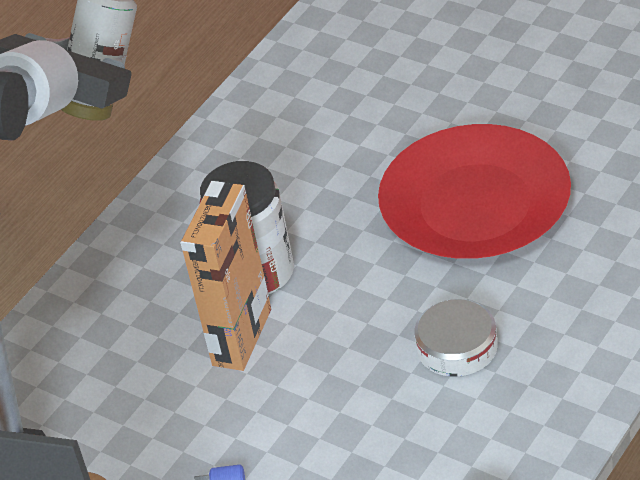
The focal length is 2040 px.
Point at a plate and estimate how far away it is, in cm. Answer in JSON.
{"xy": [474, 191], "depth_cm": 229.5}
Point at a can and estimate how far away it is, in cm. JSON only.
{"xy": [456, 337], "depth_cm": 210.4}
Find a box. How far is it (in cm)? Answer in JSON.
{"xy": [226, 275], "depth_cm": 206.7}
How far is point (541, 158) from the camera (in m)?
2.299
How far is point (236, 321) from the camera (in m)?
2.114
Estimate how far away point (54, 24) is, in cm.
404.7
